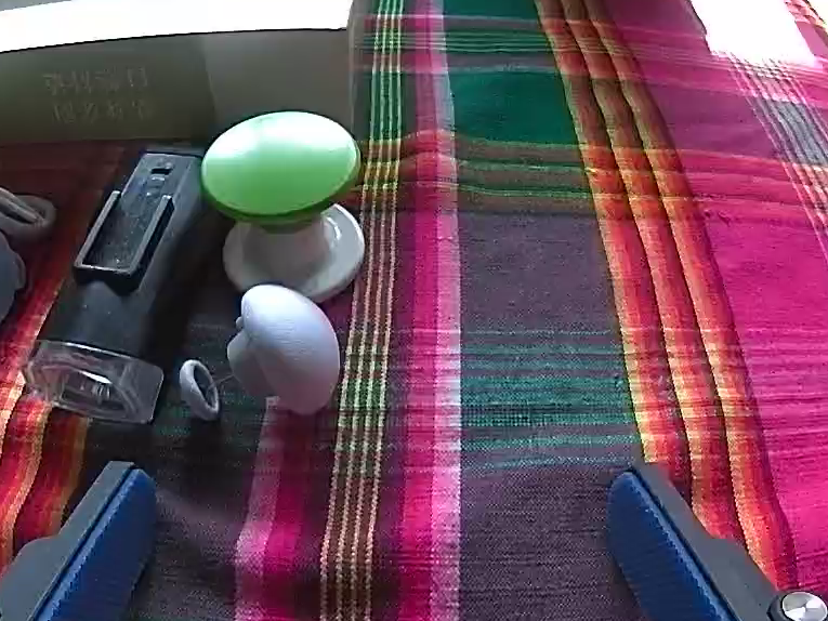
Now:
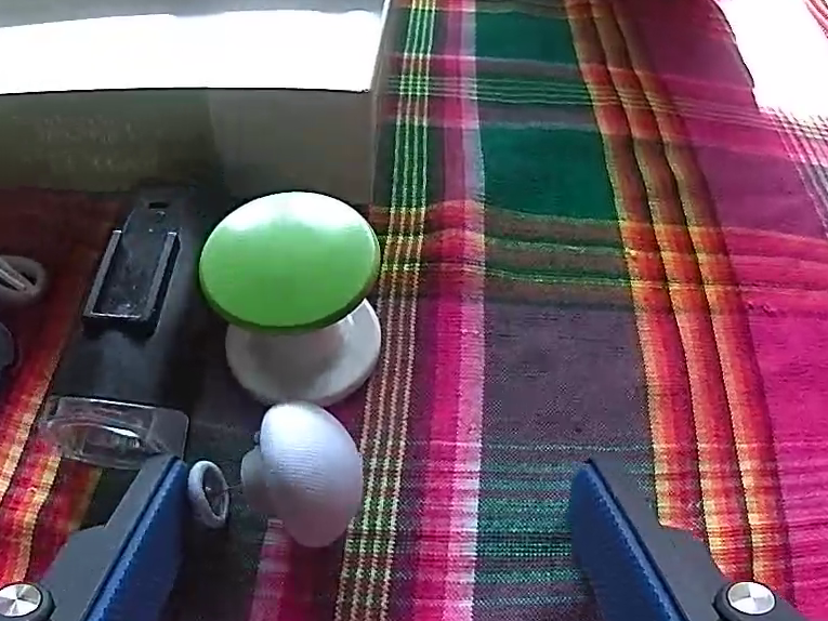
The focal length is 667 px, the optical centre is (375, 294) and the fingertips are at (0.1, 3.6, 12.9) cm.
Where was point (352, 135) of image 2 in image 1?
[333, 72]
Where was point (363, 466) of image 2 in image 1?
[352, 352]
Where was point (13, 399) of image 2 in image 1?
[24, 320]
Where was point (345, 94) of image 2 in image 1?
[327, 32]
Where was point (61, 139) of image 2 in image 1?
[64, 89]
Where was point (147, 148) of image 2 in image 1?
[146, 96]
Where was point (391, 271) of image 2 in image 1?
[371, 190]
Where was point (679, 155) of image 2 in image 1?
[634, 91]
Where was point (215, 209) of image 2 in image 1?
[210, 139]
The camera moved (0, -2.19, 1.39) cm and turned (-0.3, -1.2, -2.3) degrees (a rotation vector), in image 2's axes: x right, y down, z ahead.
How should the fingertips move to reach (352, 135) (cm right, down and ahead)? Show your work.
In image 1: (333, 72)
Lens distortion: too large to triangulate
Depth by eye ≈ 14.9 cm
Right of the camera = (x - centre x) · depth / focal length = (352 - 375) · 14.9 / 667 = -0.5 cm
Down from the camera = (y - centre y) · depth / focal length = (135 - 294) · 14.9 / 667 = -3.6 cm
From the fingertips = (right, down, depth) - fingertips = (-0.5, -3.6, 14.9) - (0.1, 3.6, 12.9) = (-0.6, -7.2, 2.0) cm
Is that point where the fingertips would close? no
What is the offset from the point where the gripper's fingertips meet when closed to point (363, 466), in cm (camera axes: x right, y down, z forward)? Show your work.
In image 1: (352, 352)
Lens distortion: small
Corrected for the turn = (352, 352) rotated by (0.3, 1.2, 2.3) degrees = (364, 348)
Shift in y = 348 - 466 = -118 px
Pixels from centre = 348 - 294 = 54 px
Depth = (focal length · move down - pixels from centre · move ahead) / shift = (667 · (-2.19) - 54 · 1.39) / (-118) = (-1460.73 - 75.06) / (-118) = -1535.79 / (-118) = 13.0 cm
Right of the camera = (x - centre x) · depth / focal length = (363 - 375) · 13.0 / 667 = -0.2 cm
Down from the camera = (y - centre y) · depth / focal length = (466 - 294) · 13.0 / 667 = 3.4 cm
From the fingertips = (right, down, depth) - fingertips = (-0.2, 3.4, 13.0) - (0.1, 3.6, 12.9) = (-0.3, -0.2, 0.1) cm
Is that point where the fingertips would close? yes
